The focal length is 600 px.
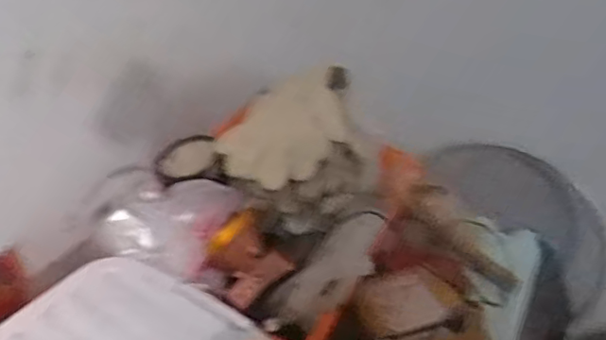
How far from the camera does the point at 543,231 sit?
155.4 centimetres

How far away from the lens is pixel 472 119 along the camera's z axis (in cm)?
127.1

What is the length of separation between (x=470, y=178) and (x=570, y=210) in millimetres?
296

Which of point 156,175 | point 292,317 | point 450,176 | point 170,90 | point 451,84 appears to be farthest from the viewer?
point 450,176

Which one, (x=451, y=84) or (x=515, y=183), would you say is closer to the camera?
(x=451, y=84)

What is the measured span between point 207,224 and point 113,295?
0.14 meters

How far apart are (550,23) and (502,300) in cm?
43.0

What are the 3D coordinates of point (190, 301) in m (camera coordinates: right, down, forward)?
(-0.108, 0.127, 0.583)

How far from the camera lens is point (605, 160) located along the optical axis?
1411 millimetres

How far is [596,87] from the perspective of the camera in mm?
1256

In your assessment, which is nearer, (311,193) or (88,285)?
(88,285)

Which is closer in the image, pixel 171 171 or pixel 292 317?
pixel 292 317

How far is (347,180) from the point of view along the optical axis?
70.0 centimetres

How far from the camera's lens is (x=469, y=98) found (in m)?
1.19

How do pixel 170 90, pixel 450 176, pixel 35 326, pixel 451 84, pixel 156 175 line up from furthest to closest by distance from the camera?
pixel 450 176 → pixel 451 84 → pixel 170 90 → pixel 156 175 → pixel 35 326

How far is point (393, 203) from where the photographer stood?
79.6 cm

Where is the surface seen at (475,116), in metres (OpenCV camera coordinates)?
(0.361, -0.112, 1.267)

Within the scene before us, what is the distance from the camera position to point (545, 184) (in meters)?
1.46

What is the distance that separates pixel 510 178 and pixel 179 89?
0.91 m

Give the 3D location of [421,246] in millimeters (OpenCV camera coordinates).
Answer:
(175, 112, 893)

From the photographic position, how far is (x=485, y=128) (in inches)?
51.37

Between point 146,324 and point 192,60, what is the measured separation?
373 mm

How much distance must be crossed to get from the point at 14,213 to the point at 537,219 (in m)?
1.24
